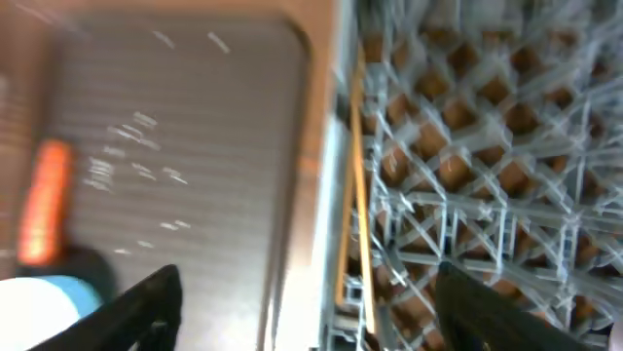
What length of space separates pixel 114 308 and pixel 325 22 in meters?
0.32

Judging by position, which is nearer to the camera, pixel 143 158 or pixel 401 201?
pixel 401 201

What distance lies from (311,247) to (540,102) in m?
0.25

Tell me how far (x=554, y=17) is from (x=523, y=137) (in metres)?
0.11

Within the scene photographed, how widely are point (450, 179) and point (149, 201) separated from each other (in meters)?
0.31

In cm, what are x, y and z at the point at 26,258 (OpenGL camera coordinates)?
(-30.0, -9.1, -33.4)

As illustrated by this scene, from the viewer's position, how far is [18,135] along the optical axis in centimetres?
37.1

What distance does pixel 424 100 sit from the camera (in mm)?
301

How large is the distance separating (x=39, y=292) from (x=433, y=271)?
38.7 centimetres

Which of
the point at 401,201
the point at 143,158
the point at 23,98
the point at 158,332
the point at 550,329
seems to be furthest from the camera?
the point at 23,98

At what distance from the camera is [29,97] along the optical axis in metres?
0.37

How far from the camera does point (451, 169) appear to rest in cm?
29.7

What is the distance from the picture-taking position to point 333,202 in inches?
8.70

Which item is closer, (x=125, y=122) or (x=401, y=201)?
(x=401, y=201)

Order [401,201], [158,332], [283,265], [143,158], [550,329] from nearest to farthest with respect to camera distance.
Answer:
[550,329] → [158,332] → [401,201] → [283,265] → [143,158]

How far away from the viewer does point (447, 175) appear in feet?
0.98

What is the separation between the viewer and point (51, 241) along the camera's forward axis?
33.6 centimetres

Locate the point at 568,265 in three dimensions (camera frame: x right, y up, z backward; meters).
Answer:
(0.226, -0.080, -0.273)

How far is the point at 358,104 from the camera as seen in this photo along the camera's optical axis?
0.30 metres

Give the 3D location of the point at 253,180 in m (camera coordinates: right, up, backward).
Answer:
(-0.056, -0.008, -0.327)

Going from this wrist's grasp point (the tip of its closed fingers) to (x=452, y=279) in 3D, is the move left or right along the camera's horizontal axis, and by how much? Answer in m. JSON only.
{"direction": "right", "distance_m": 0.038}

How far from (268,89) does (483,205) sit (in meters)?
0.24

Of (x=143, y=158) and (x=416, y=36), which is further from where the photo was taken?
(x=143, y=158)

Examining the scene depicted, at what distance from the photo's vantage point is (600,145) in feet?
0.89

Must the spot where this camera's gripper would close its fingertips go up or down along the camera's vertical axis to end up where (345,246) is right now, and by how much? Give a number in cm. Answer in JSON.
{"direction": "down", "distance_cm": 3.3}

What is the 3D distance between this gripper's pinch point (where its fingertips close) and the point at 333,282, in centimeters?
18.0

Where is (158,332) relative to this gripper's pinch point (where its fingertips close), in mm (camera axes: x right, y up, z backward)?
(-39, -6, 13)
